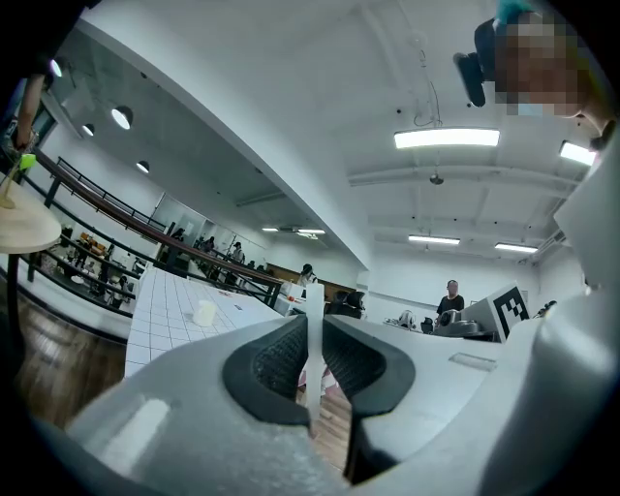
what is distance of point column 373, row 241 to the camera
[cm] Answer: 382cm
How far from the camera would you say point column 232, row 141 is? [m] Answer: 1.06m
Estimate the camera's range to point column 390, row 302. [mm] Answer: 3281mm
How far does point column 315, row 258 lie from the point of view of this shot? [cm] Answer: 491cm
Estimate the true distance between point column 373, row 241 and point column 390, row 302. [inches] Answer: 66in
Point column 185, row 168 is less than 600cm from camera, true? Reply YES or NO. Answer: YES
